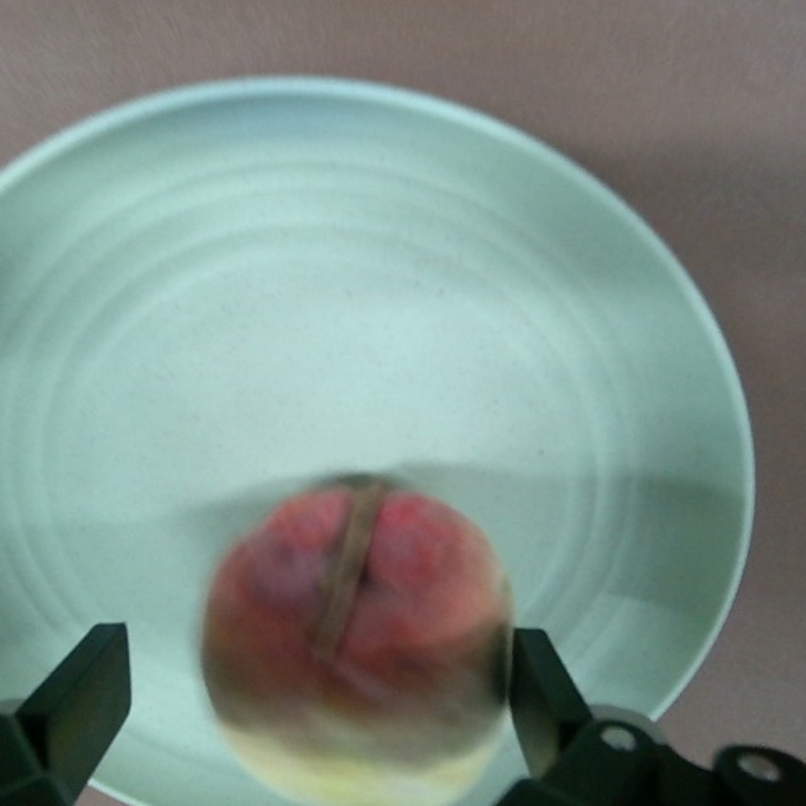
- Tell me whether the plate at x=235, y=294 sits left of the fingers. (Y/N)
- Y
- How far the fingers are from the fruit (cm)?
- About 2.6 cm
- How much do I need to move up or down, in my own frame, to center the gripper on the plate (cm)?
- Up 8.7 cm
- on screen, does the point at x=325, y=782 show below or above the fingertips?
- Below
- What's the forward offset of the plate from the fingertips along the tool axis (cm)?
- About 1.6 cm
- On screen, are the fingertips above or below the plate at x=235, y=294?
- Below
